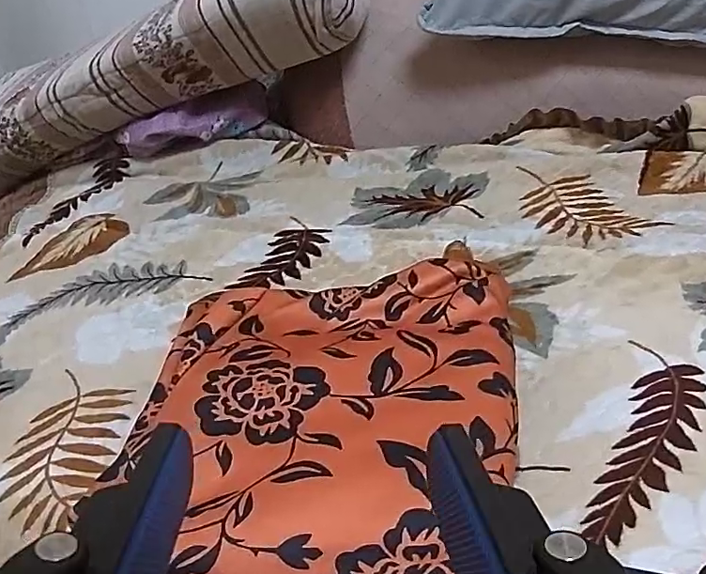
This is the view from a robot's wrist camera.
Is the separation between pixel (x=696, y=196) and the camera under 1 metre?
yes

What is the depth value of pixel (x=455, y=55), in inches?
27.8 inches

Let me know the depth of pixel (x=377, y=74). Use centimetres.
74.1 centimetres

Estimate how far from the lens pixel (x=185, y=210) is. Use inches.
27.3 inches

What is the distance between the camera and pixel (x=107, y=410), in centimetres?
42.6 centimetres

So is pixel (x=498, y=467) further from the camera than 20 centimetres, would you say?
yes

